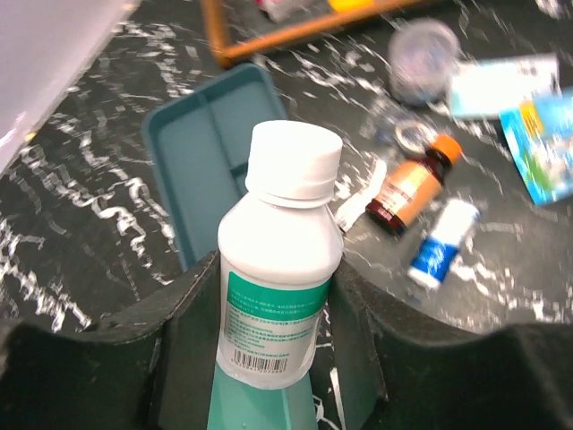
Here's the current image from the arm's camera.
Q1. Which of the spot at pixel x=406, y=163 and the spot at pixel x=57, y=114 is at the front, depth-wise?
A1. The spot at pixel x=406, y=163.

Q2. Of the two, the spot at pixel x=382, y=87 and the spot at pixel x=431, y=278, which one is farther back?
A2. The spot at pixel x=382, y=87.

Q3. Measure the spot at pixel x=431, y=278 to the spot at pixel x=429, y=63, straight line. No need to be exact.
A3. 201mm.

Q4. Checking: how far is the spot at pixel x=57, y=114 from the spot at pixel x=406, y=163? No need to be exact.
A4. 450mm.

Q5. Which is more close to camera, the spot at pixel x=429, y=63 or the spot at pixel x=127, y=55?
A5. The spot at pixel x=429, y=63.

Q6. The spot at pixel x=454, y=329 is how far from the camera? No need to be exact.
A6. 75mm.

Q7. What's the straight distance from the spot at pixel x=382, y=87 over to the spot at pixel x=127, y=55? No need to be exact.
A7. 332mm.

